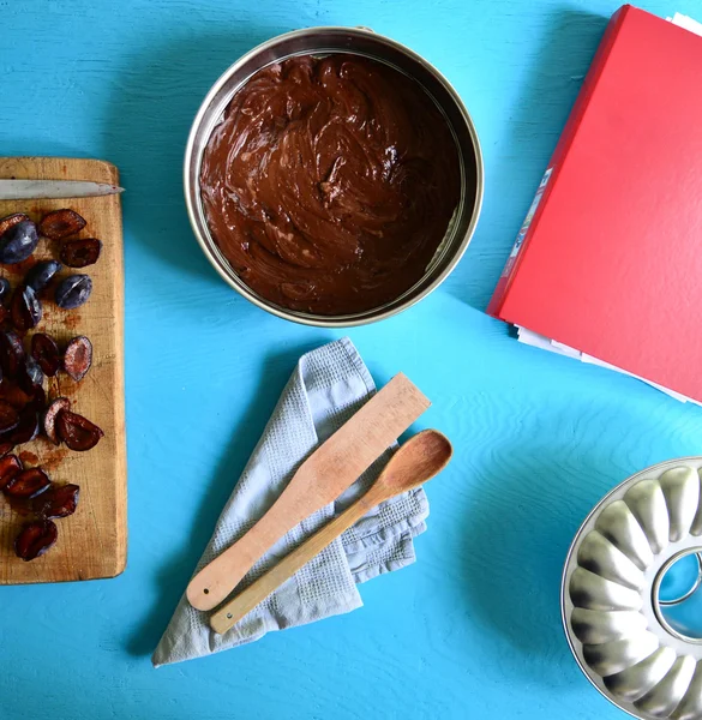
To fit around the round metal bowl at column 391, row 59, the fingers should spread 25.5 centimetres.
The maximum extent of the halved plum at column 53, row 417 is roughly 4.0 centimetres.
The z-distance from the camera to the halved plum at column 53, row 417 is 94.6 centimetres.
From where the picture was taken, the round metal bowl at column 391, row 59 is about 90.4 centimetres away.
In camera coordinates, the light blue cloth has a depth of 98.0 centimetres.
